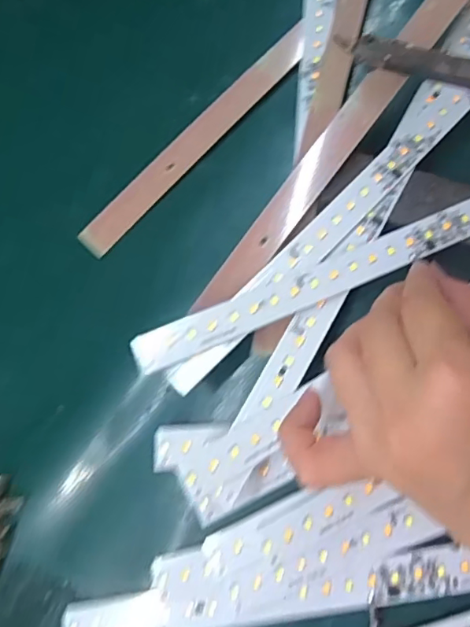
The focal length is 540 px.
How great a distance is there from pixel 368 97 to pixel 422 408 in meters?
0.157

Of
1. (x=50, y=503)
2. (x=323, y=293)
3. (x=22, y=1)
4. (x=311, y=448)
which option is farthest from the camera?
(x=22, y=1)

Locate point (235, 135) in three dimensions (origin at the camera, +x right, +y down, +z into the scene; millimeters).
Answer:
(1, -100, 289)

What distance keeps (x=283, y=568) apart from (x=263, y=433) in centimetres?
5.8

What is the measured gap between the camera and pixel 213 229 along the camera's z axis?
28.9cm

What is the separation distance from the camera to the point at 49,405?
0.296 meters

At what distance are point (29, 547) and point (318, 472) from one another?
0.148 meters

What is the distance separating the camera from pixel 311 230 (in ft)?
0.842

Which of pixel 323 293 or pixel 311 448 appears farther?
pixel 323 293

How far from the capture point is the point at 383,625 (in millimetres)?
245

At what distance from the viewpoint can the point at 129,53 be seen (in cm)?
31.2

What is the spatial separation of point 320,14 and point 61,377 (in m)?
0.238

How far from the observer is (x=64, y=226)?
305 mm

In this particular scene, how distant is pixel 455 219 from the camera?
24.3 cm

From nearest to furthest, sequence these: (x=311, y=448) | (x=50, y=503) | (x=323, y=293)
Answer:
(x=311, y=448), (x=323, y=293), (x=50, y=503)

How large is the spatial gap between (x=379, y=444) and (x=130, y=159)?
204 mm

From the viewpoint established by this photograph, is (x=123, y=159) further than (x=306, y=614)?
Yes

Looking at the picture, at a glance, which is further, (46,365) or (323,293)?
(46,365)

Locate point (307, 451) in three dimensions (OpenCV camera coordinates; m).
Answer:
(0.030, 0.049, 0.210)

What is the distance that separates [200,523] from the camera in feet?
0.888

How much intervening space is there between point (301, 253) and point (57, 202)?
13.8 centimetres

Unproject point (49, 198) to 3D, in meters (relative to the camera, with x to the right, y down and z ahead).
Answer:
(-0.095, -0.066, 0.308)

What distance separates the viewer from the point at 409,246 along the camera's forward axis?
0.806ft
